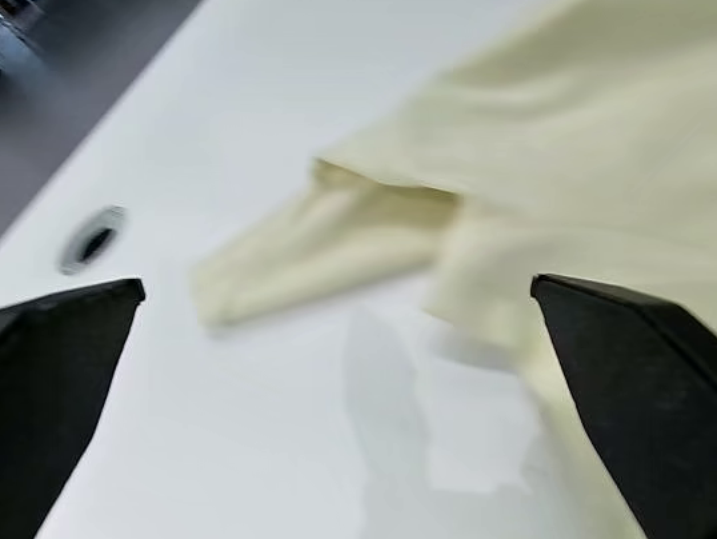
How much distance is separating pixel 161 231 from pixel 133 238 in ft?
0.094

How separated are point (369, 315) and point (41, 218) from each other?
0.351m

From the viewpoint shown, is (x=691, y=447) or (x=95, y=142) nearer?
(x=691, y=447)

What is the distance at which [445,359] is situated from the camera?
158 mm

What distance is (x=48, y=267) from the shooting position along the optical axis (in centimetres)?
32.2

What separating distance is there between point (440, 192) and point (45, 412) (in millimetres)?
169

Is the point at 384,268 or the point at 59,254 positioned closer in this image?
the point at 384,268

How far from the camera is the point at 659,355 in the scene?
0.060 metres

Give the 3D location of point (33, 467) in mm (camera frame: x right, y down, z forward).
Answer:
(-53, 32, 65)

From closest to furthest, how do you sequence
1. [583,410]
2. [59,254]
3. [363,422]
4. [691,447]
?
1. [691,447]
2. [583,410]
3. [363,422]
4. [59,254]

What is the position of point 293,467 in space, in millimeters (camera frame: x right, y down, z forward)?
(-26, 80, 161)

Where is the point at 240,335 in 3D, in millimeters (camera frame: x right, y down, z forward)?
(-61, 34, 208)

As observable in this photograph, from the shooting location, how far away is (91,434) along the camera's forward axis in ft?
0.266

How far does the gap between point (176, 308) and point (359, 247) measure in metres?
0.117

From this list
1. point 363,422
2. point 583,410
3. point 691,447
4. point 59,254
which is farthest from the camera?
point 59,254

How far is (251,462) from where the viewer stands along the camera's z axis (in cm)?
17.0

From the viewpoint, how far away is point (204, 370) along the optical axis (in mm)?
206

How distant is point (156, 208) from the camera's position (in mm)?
308

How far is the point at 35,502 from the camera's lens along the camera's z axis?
65 millimetres

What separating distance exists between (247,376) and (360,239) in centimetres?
8.7

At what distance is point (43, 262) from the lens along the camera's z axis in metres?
0.329

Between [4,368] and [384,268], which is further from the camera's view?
[384,268]
